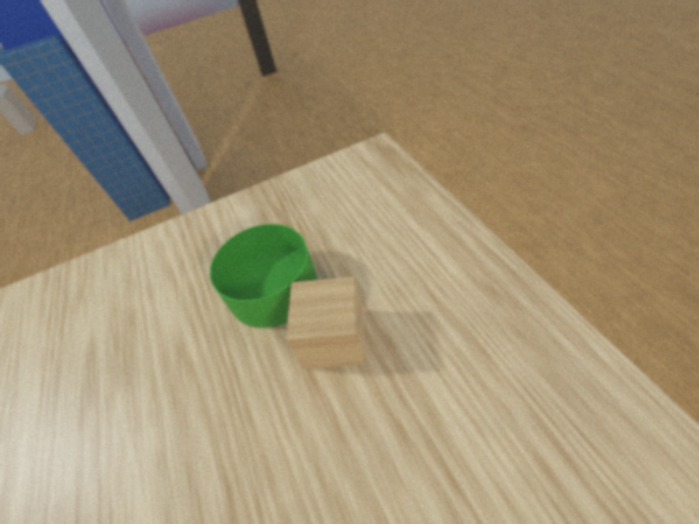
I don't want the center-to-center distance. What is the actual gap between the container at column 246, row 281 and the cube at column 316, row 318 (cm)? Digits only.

0.4

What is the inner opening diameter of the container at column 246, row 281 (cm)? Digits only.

7.0

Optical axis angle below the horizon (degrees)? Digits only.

50

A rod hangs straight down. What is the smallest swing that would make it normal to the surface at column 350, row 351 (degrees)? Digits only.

90

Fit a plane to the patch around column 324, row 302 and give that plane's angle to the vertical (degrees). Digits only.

90

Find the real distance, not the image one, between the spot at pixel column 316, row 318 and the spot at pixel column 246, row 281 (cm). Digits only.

9.5

